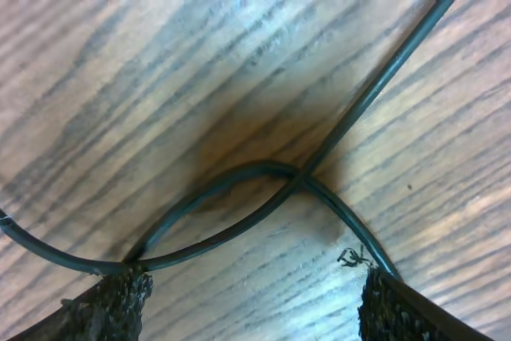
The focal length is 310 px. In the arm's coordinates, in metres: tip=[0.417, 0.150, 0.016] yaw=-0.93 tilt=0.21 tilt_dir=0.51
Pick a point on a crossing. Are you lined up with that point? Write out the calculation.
Crossing: at (305, 178)
Spot straight below the gripper: (256, 250)
Gap right in the picture ≈ 0.017 m
Gap up in the picture ≈ 0.028 m
Picture right, in the arm's axes = (cos(yaw), sin(yaw)) = (cos(-0.93), sin(-0.93)) = (0.598, -0.802)
Picture up, in the arm's axes = (-sin(yaw), cos(yaw)) = (0.802, 0.598)
Move = gap right × picture right + gap up × picture up = 0.017 × (0.598, -0.802) + 0.028 × (0.802, 0.598) = (0.033, 0.003) m
Target = tip + move = (0.417, 0.150) + (0.033, 0.003) = (0.450, 0.153) m
Distance to move = √(0.033² + 0.003²) = 0.033 m
Lined up (within 0.02 m)? 0.033 ≥ 0.02, so no
